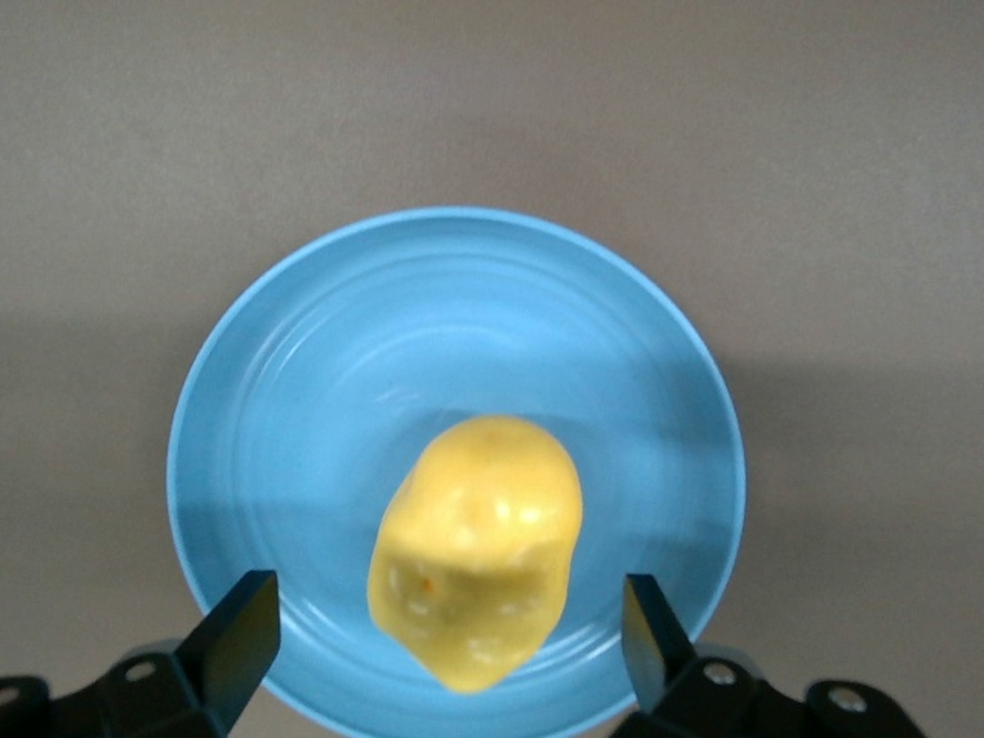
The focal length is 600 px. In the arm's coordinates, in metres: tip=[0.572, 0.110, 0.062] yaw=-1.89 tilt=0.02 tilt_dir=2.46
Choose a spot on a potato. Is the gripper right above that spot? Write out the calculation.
Potato: at (478, 548)
Where the gripper would land: (460, 560)
Offset right in the picture: about 0.006 m
Offset up in the picture: about 0.004 m
Picture right, in the arm's axes = (cos(yaw), sin(yaw)) = (cos(-1.89), sin(-1.89)) = (-0.314, -0.949)
Picture up, in the arm's axes = (-sin(yaw), cos(yaw)) = (0.949, -0.314)
Move = offset right * picture right + offset up * picture up = 0.006 * (-0.314, -0.949) + 0.004 * (0.949, -0.314) = (0.002, -0.007) m
Target = tip + move = (0.572, 0.110) + (0.002, -0.007) = (0.574, 0.103) m
Distance to move = sqrt(0.002^2 + (-0.007)^2) = 0.007 m
Lined up (within 0.02 m)? 0.007 < 0.02, so yes
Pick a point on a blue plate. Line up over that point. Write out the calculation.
Blue plate: at (308, 400)
Where the gripper would land: (460, 560)
Offset right in the picture: about -0.057 m
Offset up in the picture: about 0.042 m
Picture right, in the arm's axes = (cos(yaw), sin(yaw)) = (cos(-1.89), sin(-1.89)) = (-0.314, -0.949)
Picture up, in the arm's axes = (-sin(yaw), cos(yaw)) = (0.949, -0.314)
Move = offset right * picture right + offset up * picture up = -0.057 * (-0.314, -0.949) + 0.042 * (0.949, -0.314) = (0.058, 0.041) m
Target = tip + move = (0.572, 0.110) + (0.058, 0.041) = (0.630, 0.151) m
Distance to move = sqrt(0.058^2 + 0.041^2) = 0.071 m
Lined up before moving (within 0.02 m)? 0.071 >= 0.02, so no
